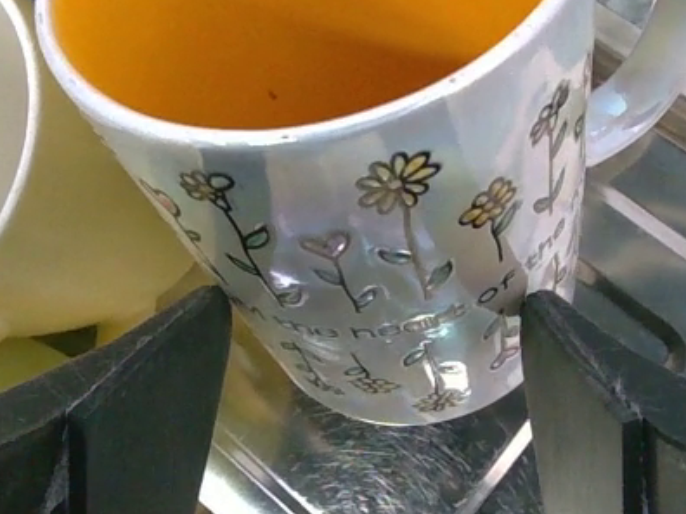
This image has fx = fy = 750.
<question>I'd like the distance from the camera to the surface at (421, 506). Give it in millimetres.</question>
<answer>220 mm</answer>
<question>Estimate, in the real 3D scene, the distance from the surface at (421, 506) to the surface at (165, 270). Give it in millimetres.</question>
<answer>100 mm</answer>
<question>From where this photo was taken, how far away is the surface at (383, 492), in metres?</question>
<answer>0.22 m</answer>
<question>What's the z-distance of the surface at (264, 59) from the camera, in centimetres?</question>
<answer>16 cm</answer>
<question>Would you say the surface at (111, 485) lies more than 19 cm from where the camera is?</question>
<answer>nope</answer>
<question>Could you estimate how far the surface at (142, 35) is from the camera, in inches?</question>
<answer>5 in</answer>
